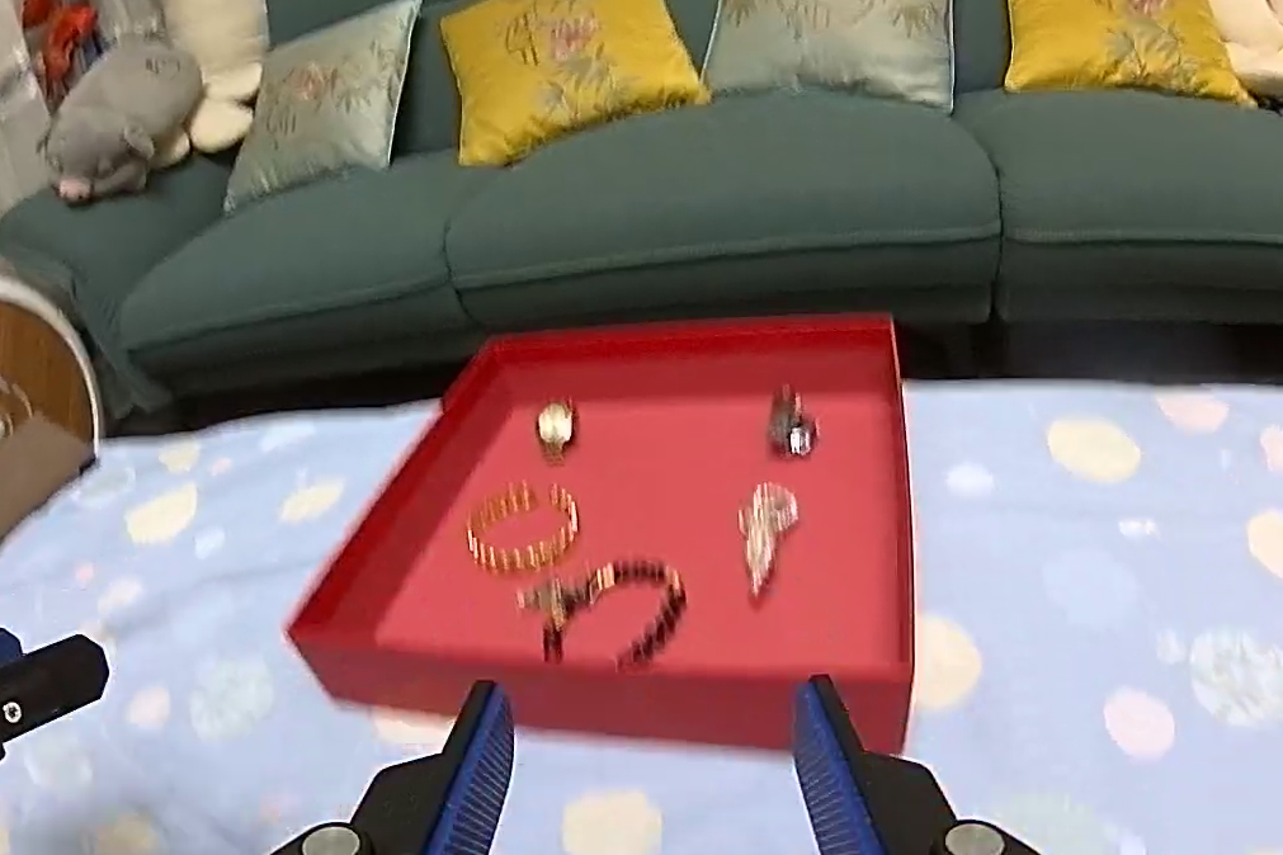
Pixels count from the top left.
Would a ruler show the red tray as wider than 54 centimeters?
No.

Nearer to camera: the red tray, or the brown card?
The red tray.

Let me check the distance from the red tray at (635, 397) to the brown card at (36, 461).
Roughly 57 centimeters.

